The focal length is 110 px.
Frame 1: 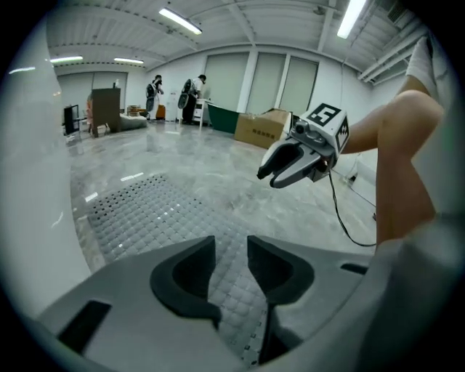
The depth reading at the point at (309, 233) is 14.3 inches.
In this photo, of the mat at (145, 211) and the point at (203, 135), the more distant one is the point at (203, 135).
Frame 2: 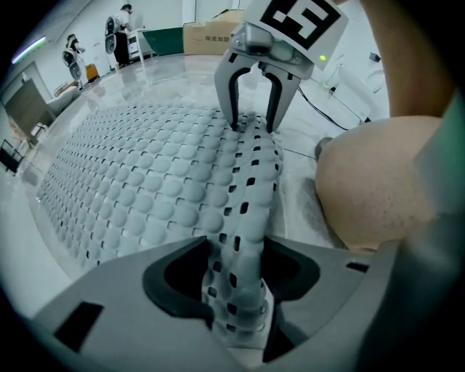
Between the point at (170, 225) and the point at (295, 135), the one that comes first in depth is the point at (170, 225).
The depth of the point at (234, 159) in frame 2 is 5.4 inches.
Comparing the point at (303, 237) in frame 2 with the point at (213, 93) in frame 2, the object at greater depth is the point at (213, 93) in frame 2.
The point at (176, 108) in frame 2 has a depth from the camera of 6.5 inches.
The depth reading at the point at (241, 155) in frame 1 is 42.4 inches.
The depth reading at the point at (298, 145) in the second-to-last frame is 8.3 inches.
